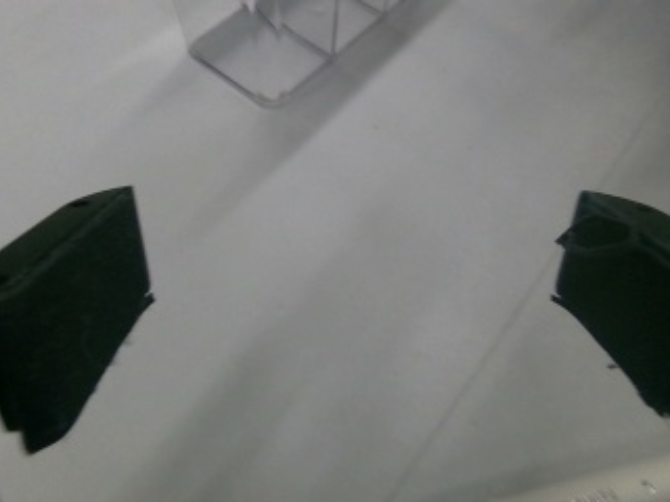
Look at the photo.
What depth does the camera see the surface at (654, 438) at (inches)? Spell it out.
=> six inches
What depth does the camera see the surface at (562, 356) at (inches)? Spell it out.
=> six inches
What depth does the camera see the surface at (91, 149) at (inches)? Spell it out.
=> eight inches
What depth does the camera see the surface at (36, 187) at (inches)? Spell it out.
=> seven inches
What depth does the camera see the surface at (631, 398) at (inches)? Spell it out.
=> six inches
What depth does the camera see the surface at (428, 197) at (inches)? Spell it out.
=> seven inches
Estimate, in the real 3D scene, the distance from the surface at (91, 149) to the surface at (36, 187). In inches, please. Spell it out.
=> one inch
